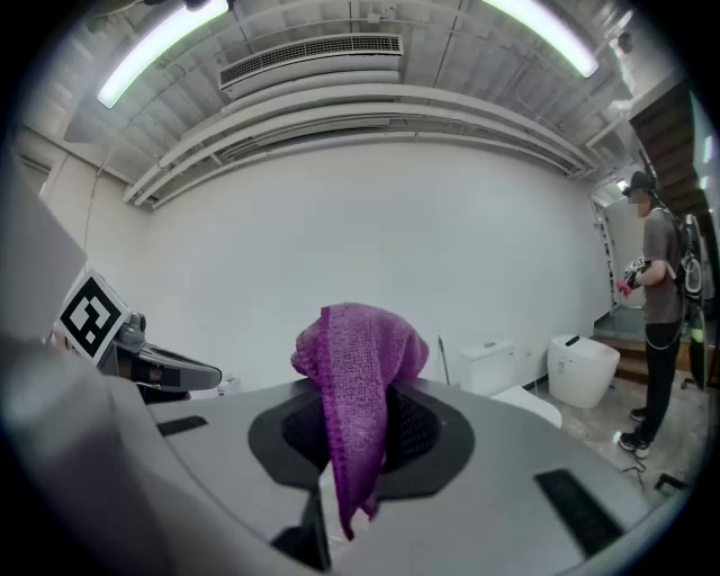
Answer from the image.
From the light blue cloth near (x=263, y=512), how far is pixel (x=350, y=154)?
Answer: Not in view.
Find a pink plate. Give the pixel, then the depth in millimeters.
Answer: No pink plate in this image.
Please estimate how far pixel (x=438, y=399) lies from the purple terry cloth near (x=360, y=361).
Answer: 40 mm.
